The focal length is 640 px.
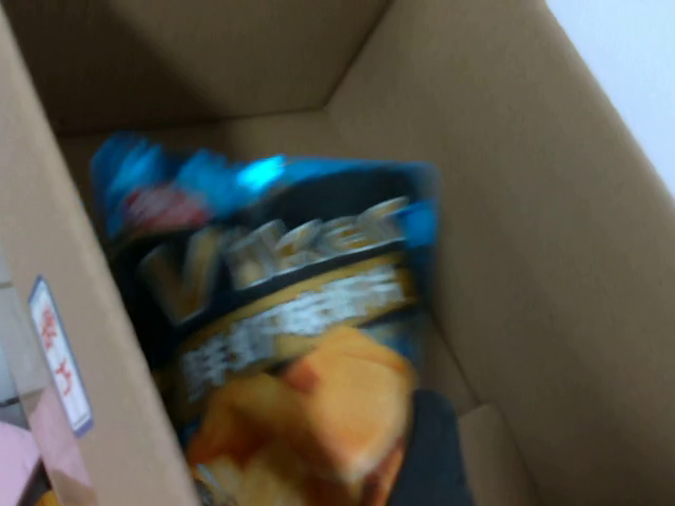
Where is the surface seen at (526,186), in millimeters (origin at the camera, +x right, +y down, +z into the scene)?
(83, -35, 278)

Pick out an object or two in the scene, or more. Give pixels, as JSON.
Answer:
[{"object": "bag", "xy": [284, 338]}]

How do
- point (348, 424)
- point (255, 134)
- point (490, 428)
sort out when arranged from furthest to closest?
point (255, 134), point (490, 428), point (348, 424)

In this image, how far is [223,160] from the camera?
1.095ft

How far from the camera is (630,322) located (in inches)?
10.09

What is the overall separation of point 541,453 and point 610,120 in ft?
0.532

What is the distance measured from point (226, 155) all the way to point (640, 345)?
21.5 cm

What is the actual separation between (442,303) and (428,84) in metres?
0.112

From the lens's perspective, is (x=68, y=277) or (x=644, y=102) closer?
(x=68, y=277)

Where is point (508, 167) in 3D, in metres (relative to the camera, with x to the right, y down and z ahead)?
(0.076, -0.044, 0.283)

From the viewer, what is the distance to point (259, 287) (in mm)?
208

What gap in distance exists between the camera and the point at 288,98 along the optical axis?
0.352m

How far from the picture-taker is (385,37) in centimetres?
32.1

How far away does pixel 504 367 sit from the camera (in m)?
0.317

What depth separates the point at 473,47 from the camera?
0.923 ft

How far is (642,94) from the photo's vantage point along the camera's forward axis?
1.636 feet

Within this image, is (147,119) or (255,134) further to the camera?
(255,134)

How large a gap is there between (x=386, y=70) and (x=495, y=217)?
0.096 meters
